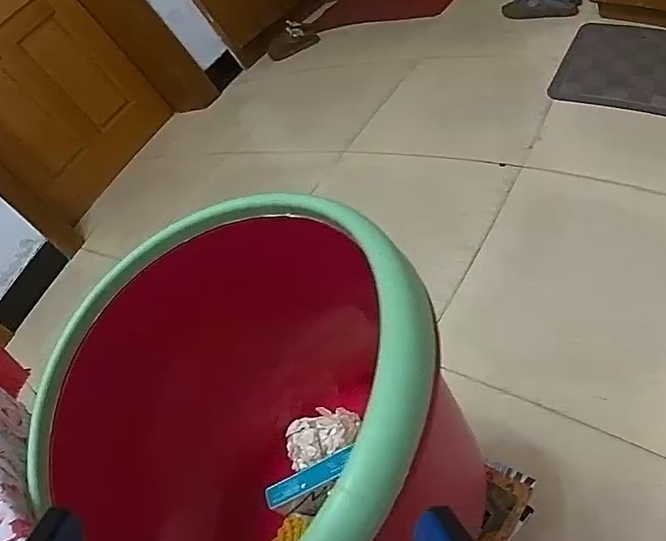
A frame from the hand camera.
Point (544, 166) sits 1.005 meters from the camera.
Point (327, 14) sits 2.335 meters from the camera.
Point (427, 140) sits 1.235 meters from the camera.
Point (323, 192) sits 1.277 meters from the camera.
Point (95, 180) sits 2.037 meters from the camera.
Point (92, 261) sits 1.671 meters from the camera.
